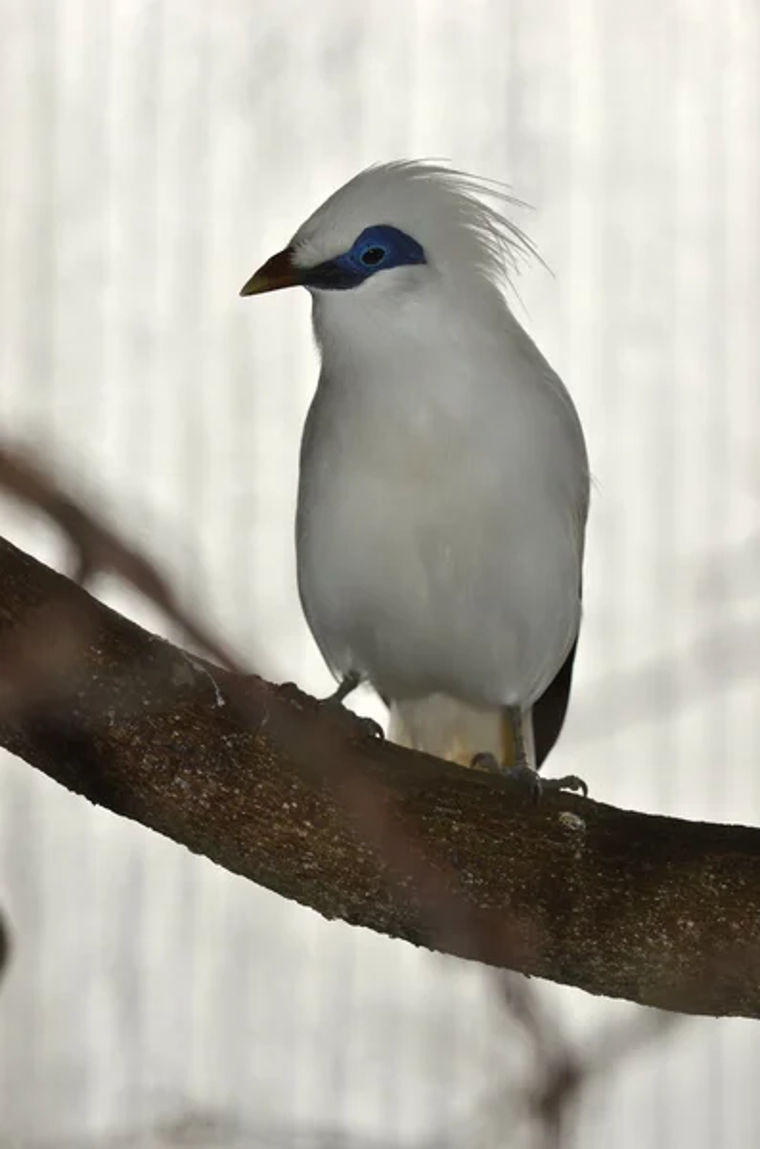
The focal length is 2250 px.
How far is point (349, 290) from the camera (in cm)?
53.1
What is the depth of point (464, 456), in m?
0.535
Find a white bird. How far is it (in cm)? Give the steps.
Position in the image: (437, 466)
Edge pixels: (391, 167), (483, 759)
Size in the image = √((483 - 391)² + (759 - 167)²) = 599 px
Actual size ≈ 14.5 cm
Distance = focal length · actual size / size in the image = 2250 · 14.5 / 599 = 54.5 cm
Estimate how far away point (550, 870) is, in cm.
46.4
